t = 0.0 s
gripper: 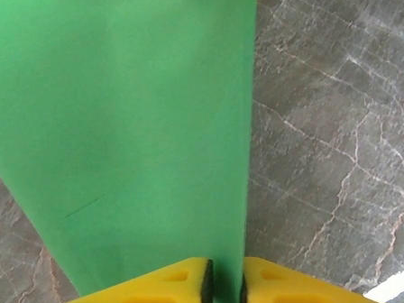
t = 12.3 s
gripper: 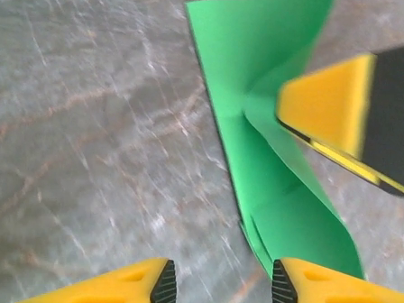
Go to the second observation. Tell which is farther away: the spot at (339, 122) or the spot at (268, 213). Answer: the spot at (268, 213)
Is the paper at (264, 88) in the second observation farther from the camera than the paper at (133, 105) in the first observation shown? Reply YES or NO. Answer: YES
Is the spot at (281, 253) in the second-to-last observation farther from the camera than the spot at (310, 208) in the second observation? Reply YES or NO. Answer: NO
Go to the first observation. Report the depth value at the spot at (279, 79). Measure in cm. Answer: 11 cm
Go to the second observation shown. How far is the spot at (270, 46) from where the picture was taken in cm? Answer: 18 cm
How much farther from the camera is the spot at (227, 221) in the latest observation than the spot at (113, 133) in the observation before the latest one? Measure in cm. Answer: 5 cm
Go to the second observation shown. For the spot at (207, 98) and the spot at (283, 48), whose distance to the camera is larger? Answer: the spot at (283, 48)
